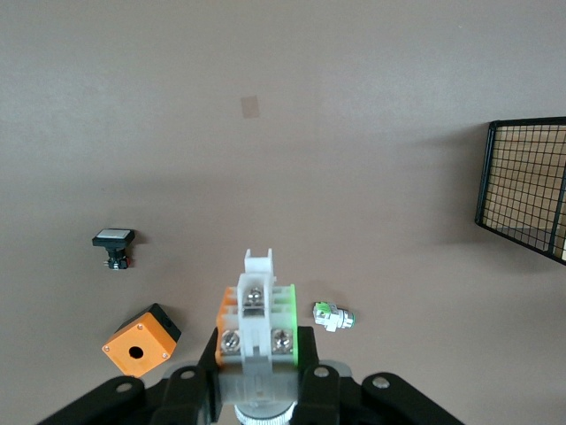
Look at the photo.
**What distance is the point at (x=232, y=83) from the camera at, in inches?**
18.8 inches

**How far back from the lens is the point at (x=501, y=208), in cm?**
49.0 centimetres

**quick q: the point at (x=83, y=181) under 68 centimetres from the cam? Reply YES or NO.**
YES

